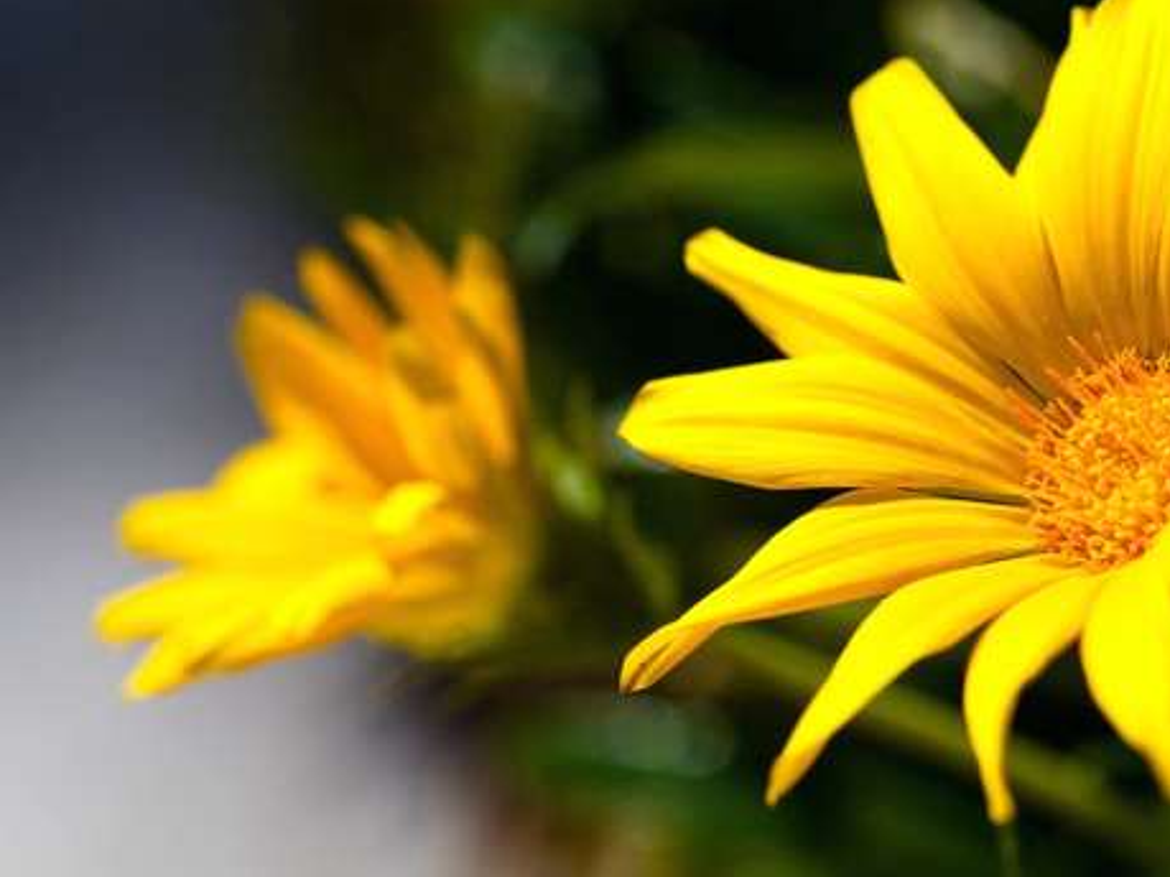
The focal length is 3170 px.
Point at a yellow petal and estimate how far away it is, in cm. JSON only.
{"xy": [837, 567], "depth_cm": 22.5}
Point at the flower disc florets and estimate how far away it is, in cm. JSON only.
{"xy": [1120, 455], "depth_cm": 24.5}
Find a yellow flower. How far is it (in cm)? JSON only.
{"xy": [1074, 378], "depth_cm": 25.1}
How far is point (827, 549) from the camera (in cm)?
22.7
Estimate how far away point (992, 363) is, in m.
0.25
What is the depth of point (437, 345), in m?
0.29
